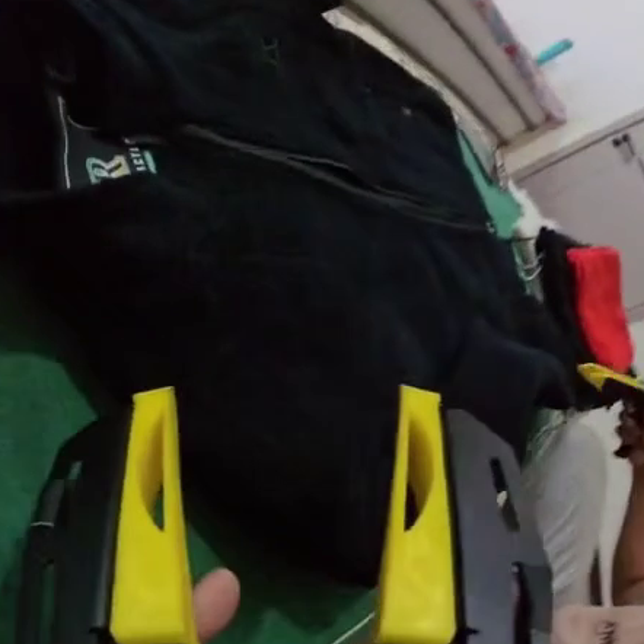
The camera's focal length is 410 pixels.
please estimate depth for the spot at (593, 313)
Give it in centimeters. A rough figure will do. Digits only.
97
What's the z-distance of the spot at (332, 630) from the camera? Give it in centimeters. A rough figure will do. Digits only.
23
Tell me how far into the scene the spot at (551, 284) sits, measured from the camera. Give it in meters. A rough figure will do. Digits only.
0.99
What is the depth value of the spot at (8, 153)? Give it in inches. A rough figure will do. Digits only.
8
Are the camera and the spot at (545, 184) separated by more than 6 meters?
no
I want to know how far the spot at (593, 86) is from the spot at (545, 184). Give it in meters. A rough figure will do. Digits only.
0.85
